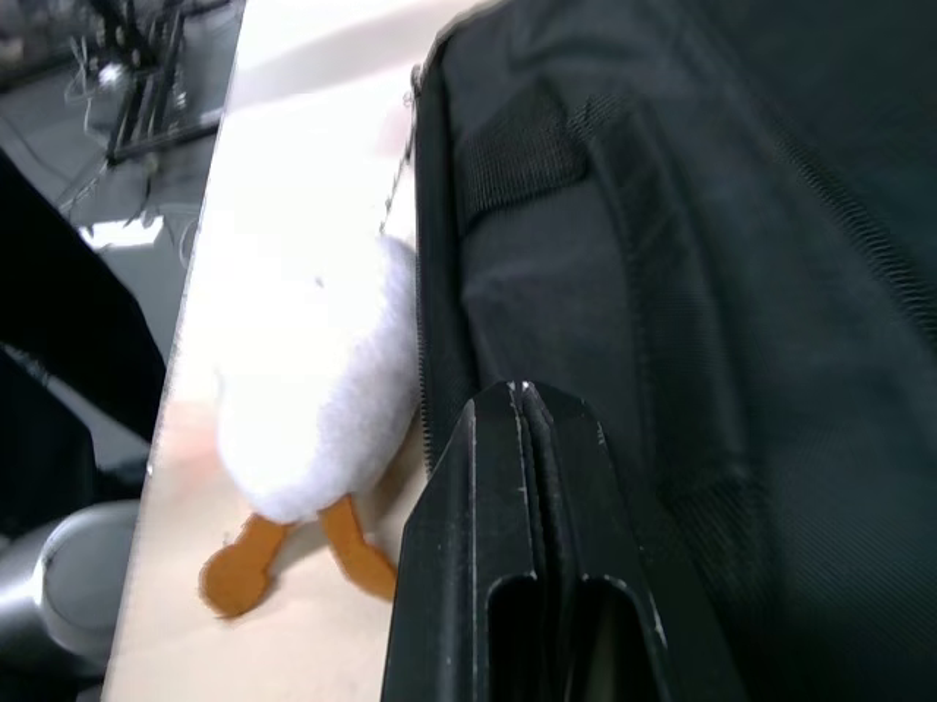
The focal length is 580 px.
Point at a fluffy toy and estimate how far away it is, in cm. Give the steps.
Position in the image: (311, 435)
Edge pixels: (218, 419), (404, 435)
Apparent size = sqrt((404 - 218)**2 + (435 - 419)**2) = 187 px
Actual size ~ 4.8 cm
Depth = focal length * actual size / apparent size = 580 * 4.8 / 187 = 14.9 cm
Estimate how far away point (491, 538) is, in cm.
5.9
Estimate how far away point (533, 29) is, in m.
0.213
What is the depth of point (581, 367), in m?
0.124
